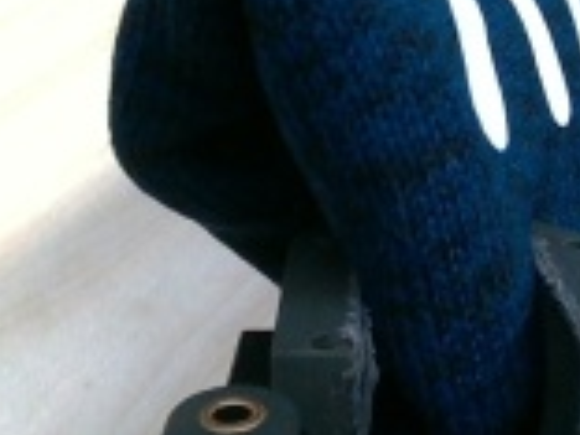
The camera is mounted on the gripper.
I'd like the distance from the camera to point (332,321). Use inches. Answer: 3.3 inches
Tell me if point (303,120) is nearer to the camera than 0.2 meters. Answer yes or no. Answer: Yes
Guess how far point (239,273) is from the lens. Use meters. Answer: 0.213 meters
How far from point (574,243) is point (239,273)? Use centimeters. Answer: 12.5 centimeters
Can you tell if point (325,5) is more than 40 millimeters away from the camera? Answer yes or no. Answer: Yes
